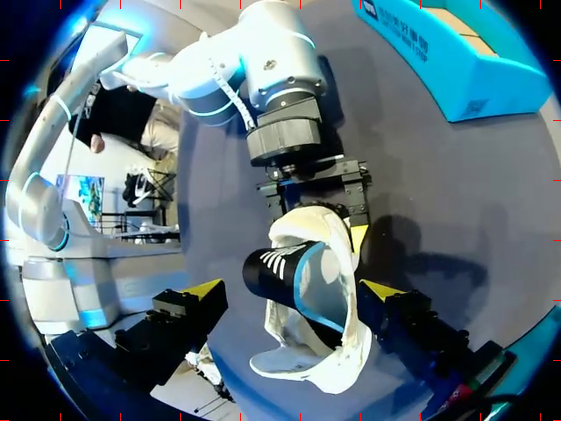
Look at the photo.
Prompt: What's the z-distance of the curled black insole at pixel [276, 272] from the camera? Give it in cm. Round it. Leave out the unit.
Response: 13

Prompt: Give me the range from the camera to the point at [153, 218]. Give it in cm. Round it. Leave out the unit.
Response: 216

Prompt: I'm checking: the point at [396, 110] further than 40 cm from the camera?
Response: no

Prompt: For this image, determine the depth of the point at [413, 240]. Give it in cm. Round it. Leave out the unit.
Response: 20

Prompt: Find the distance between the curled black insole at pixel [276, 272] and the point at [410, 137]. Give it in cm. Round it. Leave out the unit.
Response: 24

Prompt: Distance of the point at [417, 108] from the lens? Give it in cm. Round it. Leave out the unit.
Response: 19

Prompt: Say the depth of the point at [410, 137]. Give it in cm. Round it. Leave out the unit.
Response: 20

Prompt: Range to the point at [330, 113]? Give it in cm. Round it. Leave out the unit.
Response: 26

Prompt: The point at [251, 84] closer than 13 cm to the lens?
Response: no

